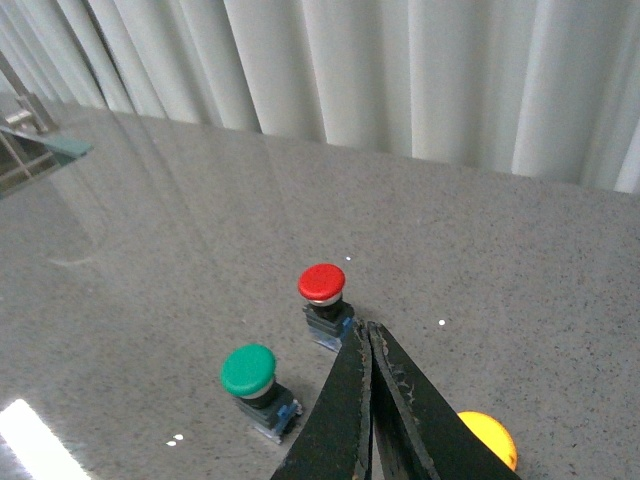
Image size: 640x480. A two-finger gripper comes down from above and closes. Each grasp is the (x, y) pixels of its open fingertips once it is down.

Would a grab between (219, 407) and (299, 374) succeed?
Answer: Yes

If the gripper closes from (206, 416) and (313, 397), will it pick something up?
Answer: Yes

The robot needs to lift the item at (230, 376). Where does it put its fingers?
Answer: [[220, 413], [296, 367]]

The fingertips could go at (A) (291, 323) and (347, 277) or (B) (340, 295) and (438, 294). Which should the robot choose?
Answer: A

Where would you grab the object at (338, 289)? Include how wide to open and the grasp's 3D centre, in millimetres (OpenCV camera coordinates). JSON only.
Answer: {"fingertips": [[292, 312], [360, 294]], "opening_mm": 60, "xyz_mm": [5, 50, 336]}

